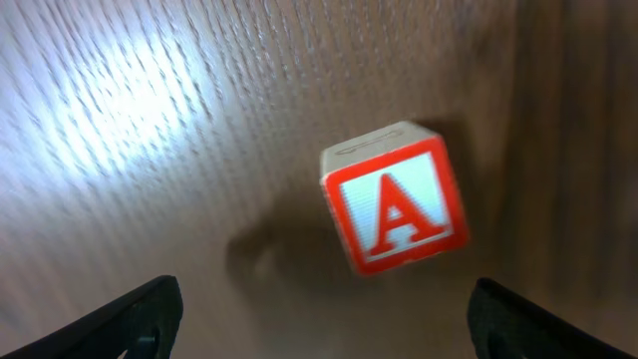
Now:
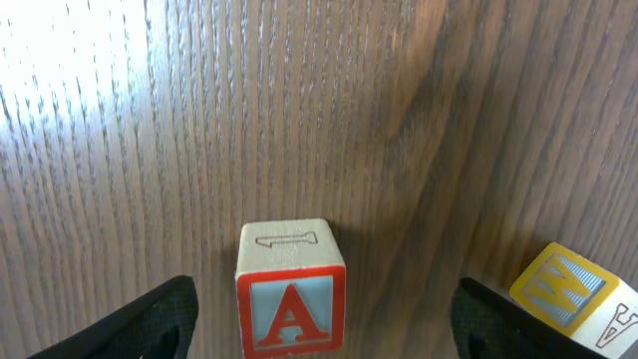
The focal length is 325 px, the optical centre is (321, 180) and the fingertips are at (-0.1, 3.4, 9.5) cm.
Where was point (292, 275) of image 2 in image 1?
[382, 164]
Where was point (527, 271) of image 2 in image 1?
out of view
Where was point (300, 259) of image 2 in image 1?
[387, 149]
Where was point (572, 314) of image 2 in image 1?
out of view
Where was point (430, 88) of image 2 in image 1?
out of view
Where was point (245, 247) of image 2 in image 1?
[327, 161]
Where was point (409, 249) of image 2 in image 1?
[519, 128]
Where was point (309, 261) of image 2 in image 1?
[398, 146]
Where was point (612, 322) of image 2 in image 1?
out of view
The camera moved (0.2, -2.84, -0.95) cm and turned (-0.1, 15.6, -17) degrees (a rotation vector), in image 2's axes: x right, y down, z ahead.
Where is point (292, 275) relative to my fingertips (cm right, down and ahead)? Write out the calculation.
In image 1: (382, 164)
Lens distortion: small
Without the rotation = (382, 164) rotated by (0.1, -15.6, 17) degrees = (296, 169)
Shift in y = 169 - 275 = -106 px
Pixels from centre = 169 - 180 = -11 px
Depth = (focal length · move down - pixels from centre · move ahead) / shift = (325 · (-2.84) - (-11) · (-0.95)) / (-106) = (-923 - 10.45) / (-106) = -933.45 / (-106) = 8.8 cm
Right of the camera = (x - centre x) · depth / focal length = (292 - 321) · 8.8 / 325 = -0.8 cm
Down from the camera = (y - centre y) · depth / focal length = (275 - 180) · 8.8 / 325 = 2.6 cm
Offset = (right, down, depth) - fingertips = (-0.8, 2.6, 8.8) - (-0.1, 3.4, 9.5) = (-0.7, -0.8, -0.7) cm
If I closed now, would that point be between the fingertips? maybe
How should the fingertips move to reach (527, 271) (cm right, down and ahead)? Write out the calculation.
In image 1: out of view, so can't triangulate
Estimated depth ≈ 13.9 cm
Right of the camera = (x - centre x) · depth / focal length = (527 - 321) · 13.9 / 325 = 8.8 cm
Down from the camera = (y - centre y) · depth / focal length = (271 - 180) · 13.9 / 325 = 3.9 cm
Offset = (right, down, depth) - fingertips = (8.8, 3.9, 13.9) - (-0.1, 3.4, 9.5) = (8.9, 0.5, 4.4) cm
If I closed now, would that point be between the fingertips? no
